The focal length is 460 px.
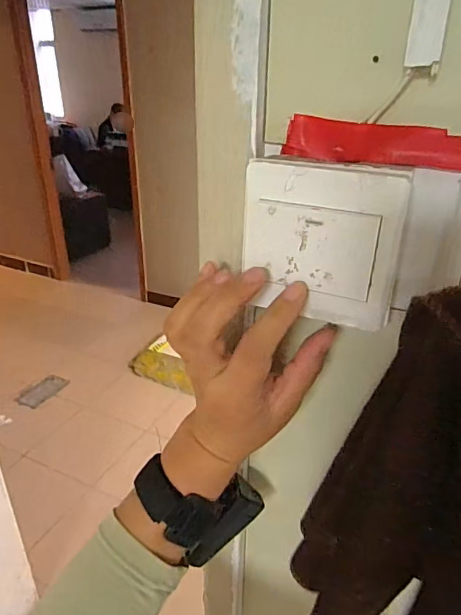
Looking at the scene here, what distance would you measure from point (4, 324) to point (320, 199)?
2.73 m

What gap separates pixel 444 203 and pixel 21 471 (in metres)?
2.31

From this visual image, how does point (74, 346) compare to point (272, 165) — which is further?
point (74, 346)

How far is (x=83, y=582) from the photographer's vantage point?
0.997 ft

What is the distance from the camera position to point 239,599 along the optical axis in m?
0.47

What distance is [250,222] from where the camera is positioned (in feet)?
0.85

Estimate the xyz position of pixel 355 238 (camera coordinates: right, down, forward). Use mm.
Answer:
(64, -35, 236)

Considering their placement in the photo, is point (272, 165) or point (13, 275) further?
point (13, 275)

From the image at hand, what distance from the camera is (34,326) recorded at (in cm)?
266.5

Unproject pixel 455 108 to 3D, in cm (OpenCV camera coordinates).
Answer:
(11.3, -10.0, 23.0)

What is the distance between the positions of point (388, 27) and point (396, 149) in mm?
59

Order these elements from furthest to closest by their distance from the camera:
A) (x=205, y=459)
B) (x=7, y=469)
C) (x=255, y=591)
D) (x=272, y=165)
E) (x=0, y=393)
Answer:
(x=0, y=393)
(x=7, y=469)
(x=255, y=591)
(x=205, y=459)
(x=272, y=165)

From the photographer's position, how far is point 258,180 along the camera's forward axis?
0.25m

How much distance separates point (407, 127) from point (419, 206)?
1.74 inches

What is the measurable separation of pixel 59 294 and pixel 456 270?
2.75 metres

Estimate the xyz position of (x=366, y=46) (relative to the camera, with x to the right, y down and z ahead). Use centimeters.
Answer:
(7.0, -13.5, 23.7)

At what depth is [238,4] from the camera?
0.800ft

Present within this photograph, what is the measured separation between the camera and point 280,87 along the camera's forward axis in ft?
0.87

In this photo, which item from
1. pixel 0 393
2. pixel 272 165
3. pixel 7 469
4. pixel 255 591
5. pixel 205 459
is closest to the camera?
pixel 272 165

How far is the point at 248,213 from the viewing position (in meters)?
0.26

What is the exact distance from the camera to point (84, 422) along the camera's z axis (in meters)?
2.53

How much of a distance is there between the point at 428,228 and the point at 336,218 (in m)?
0.07
